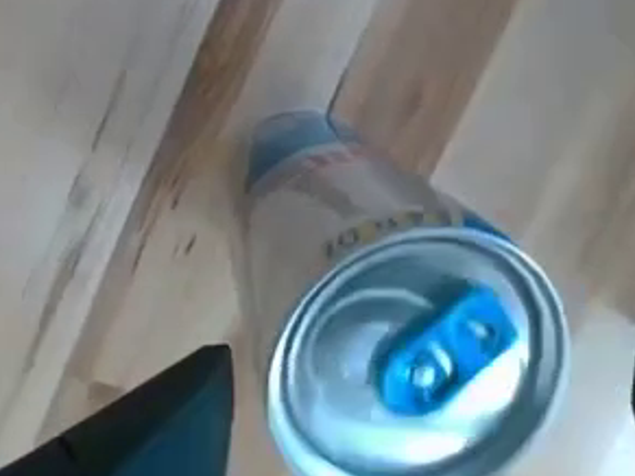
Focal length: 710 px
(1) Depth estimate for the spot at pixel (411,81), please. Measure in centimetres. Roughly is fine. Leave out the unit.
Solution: 24
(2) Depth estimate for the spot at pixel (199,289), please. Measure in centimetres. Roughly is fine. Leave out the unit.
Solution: 24
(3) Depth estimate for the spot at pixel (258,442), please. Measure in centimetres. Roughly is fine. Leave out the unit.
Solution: 26
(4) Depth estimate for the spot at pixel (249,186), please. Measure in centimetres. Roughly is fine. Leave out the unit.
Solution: 20
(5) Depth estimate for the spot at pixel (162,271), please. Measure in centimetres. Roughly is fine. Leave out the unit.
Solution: 24
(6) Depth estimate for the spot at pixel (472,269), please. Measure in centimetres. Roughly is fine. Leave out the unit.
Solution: 13
